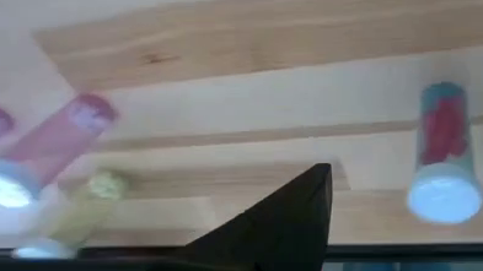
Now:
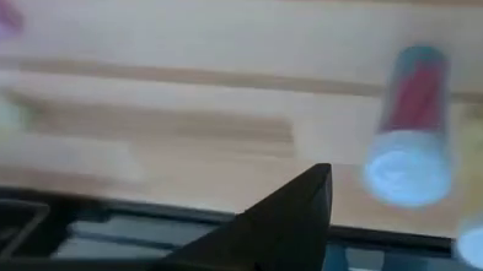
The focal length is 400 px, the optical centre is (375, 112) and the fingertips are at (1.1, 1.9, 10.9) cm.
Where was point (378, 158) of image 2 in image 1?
[418, 182]
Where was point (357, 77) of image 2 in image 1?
[392, 117]
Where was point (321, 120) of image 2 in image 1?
[368, 157]
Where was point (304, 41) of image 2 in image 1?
[344, 94]
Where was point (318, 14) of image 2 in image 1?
[352, 71]
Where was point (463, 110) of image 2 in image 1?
out of view
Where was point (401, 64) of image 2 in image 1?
[425, 101]
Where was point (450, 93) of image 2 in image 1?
[472, 118]
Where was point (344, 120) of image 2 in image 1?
[388, 154]
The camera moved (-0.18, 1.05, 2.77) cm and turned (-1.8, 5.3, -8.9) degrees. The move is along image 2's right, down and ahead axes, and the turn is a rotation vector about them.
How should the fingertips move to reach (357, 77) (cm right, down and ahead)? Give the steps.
Same point in image 1: (392, 117)
Lens distortion: small
Without the rotation = (392, 117) rotated by (1.8, -5.3, 8.9) degrees = (355, 104)
Shift in y = 104 - 77 = 27 px
Pixels from centre = 104 - 112 = -8 px
Depth = (focal length * move down - pixels from centre * move ahead) / shift = (400 * 1.05 - (-8) * 2.77) / 27 = (420 - (-22.16)) / 27 = 442.16 / 27 = 16.4 cm
Right of the camera = (x - centre x) * depth / focal length = (357 - 375) * 16.4 / 400 = -0.7 cm
Down from the camera = (y - centre y) * depth / focal length = (77 - 112) * 16.4 / 400 = -1.4 cm
Offset = (right, down, depth) - fingertips = (-0.7, -1.4, 16.4) - (1.1, 1.9, 10.9) = (-1.8, -3.3, 5.5) cm
Would the fingertips close on that exact spot? no
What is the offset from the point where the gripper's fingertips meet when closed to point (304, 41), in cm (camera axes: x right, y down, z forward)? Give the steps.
Same point in image 1: (344, 94)
Lens distortion: small
Without the rotation = (344, 94) rotated by (1.8, -5.3, 8.9) degrees = (311, 74)
Shift in y = 74 - 41 = 33 px
Pixels from centre = 74 - 112 = -38 px
Depth = (focal length * move down - pixels from centre * move ahead) / shift = (400 * 1.05 - (-38) * 2.77) / 33 = (420 - (-105.26)) / 33 = 525.26 / 33 = 15.9 cm
Right of the camera = (x - centre x) * depth / focal length = (304 - 375) * 15.9 / 400 = -2.8 cm
Down from the camera = (y - centre y) * depth / focal length = (41 - 112) * 15.9 / 400 = -2.8 cm
Offset = (right, down, depth) - fingertips = (-2.8, -2.8, 15.9) - (1.1, 1.9, 10.9) = (-3.9, -4.7, 5.0) cm
Would the fingertips close on that exact spot? no
